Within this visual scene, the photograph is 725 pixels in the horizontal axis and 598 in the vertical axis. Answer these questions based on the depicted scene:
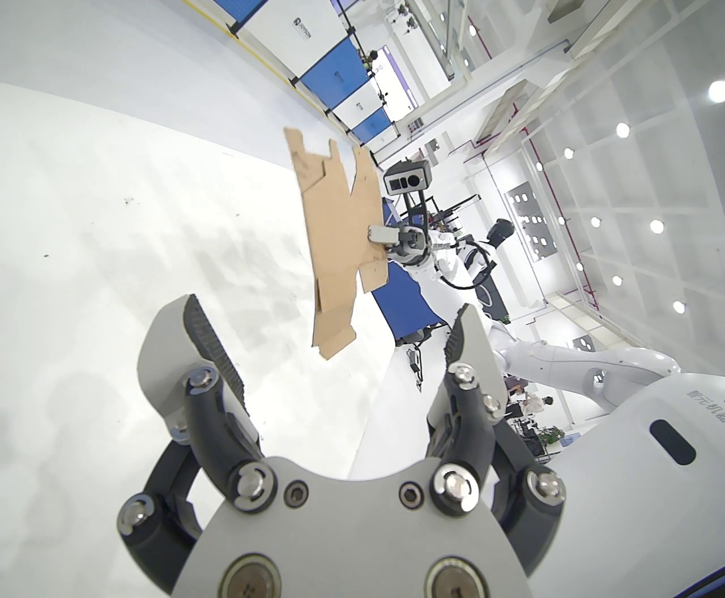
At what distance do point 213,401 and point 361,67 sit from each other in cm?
535.2

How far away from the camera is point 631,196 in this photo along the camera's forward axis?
4.73 metres

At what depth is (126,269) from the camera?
0.861ft

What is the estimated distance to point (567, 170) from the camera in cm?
620.0

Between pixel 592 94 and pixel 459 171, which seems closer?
pixel 592 94

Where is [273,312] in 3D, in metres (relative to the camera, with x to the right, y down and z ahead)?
(-0.127, 0.011, 0.433)

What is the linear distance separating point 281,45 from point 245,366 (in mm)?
4334

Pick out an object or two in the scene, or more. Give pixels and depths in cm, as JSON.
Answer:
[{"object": "high grid ceiling", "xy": [641, 181], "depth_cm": 440.2}]

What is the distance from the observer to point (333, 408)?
458 mm

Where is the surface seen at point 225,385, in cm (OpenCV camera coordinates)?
(-3.8, 2.4, 8.0)

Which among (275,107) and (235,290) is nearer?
(235,290)

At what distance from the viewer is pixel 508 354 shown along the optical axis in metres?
0.59

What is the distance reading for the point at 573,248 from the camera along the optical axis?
6831mm

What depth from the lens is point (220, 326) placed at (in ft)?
1.09

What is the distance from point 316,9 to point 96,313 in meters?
4.31

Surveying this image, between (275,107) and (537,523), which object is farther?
(275,107)

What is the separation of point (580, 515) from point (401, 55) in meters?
7.33

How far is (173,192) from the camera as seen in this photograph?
0.36m
